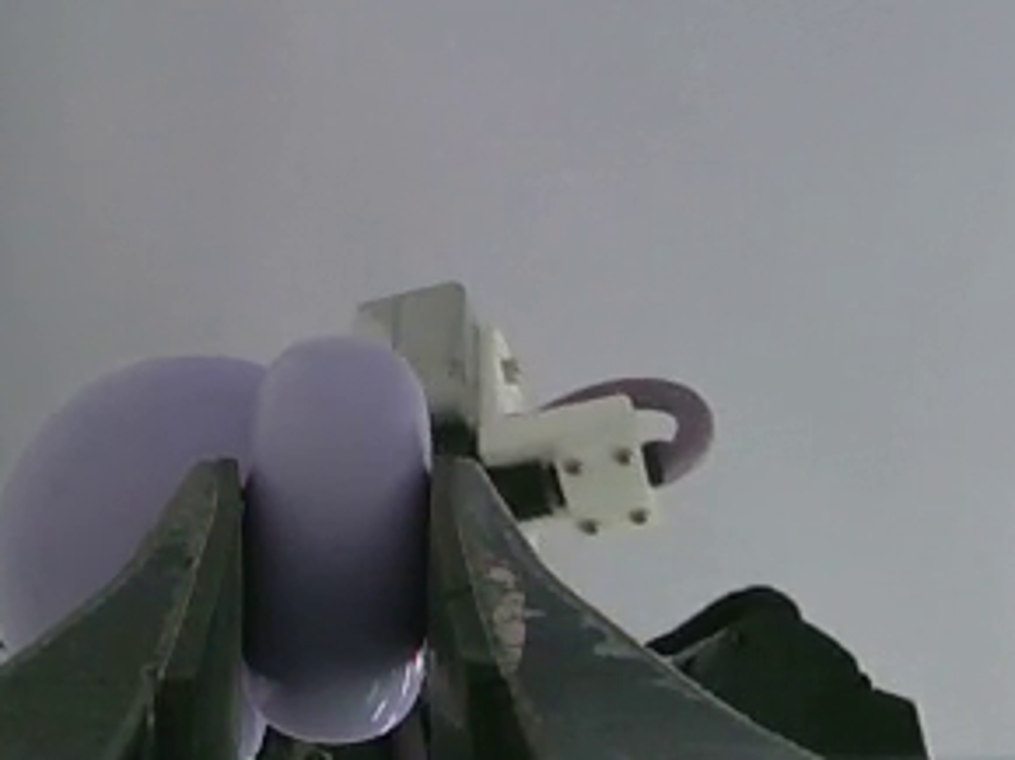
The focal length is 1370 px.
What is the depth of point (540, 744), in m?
0.072
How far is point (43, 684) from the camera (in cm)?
8.5
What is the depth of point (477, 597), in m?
0.099
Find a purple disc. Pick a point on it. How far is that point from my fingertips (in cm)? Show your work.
Where the fingertips would meet: at (336, 475), depth ≈ 14.9 cm
Purple disc: at (341, 439), depth ≈ 14.0 cm
Ahead = object depth - fingertip depth = 14.0 - 14.9 = -0.9 cm
Right of the fingertips ≈ 0.1 cm
Down from the fingertips ≈ -0.5 cm
Distance = √(ahead² + right² + down²) = √((-0.9)² + 0.1² + (-0.5)²) = 1.0 cm
